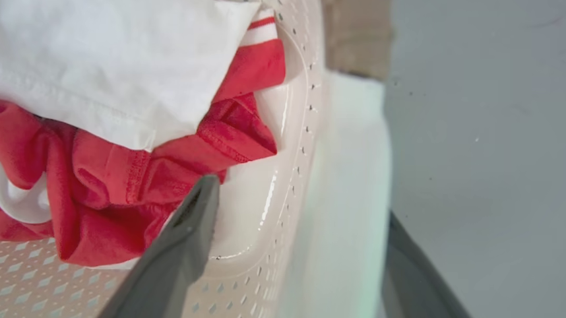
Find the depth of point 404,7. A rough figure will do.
Approximately 18 cm
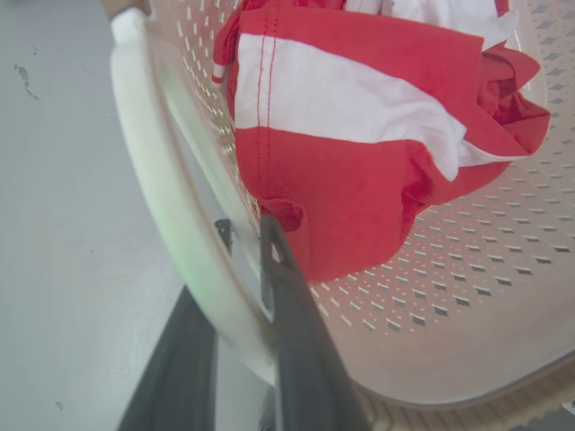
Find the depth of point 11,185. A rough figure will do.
Approximately 29 cm
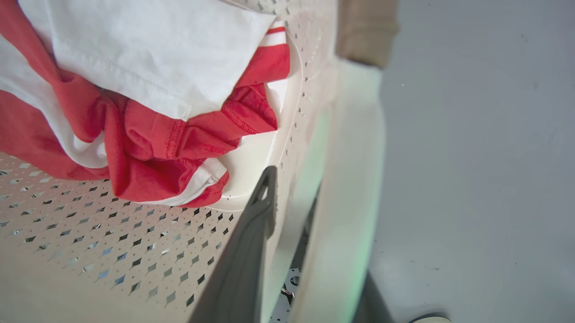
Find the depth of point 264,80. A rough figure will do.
Approximately 18 cm
